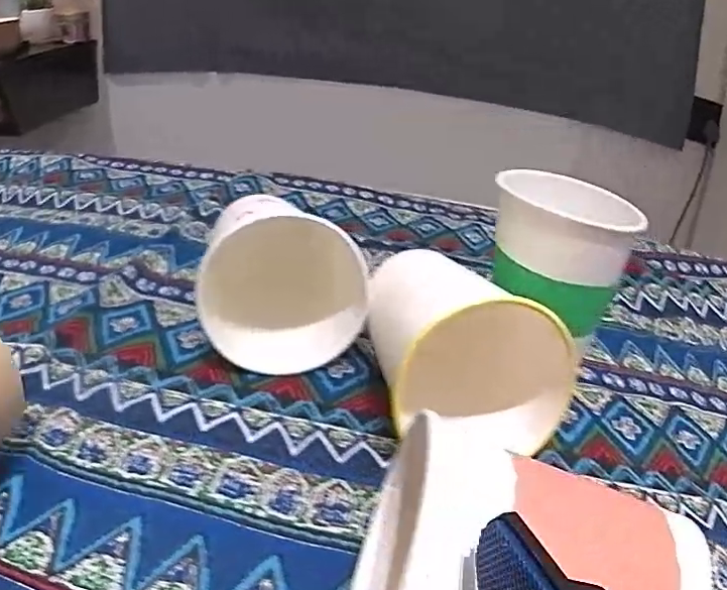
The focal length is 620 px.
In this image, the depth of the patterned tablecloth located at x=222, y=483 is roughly 8.3in.
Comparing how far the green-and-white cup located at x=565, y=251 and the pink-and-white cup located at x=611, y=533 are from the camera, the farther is the green-and-white cup.
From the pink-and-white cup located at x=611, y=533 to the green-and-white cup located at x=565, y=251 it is 5.8in.
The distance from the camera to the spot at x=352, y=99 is 44.0in.
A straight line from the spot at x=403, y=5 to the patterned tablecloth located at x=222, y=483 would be 39.8in long.
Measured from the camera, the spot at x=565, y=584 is 3.5in away.
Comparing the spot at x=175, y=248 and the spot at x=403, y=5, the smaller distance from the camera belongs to the spot at x=175, y=248.
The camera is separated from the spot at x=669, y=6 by 38.6in.
